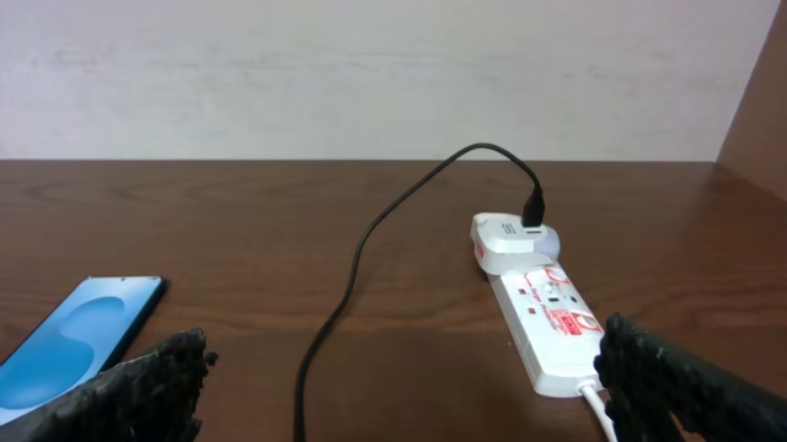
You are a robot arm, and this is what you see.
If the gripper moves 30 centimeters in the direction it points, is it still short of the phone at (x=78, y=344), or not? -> no
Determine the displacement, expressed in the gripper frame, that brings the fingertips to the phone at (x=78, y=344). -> left 0.231 meters, down 0.134 meters, forward 0.153 meters
